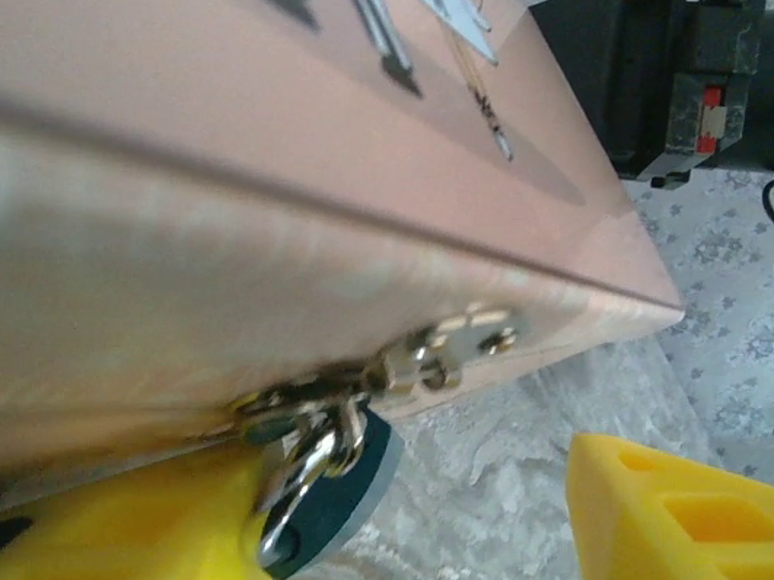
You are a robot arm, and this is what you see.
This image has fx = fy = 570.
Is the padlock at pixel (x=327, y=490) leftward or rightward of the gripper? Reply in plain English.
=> To center on the padlock at pixel (x=327, y=490), the arm must translate left.
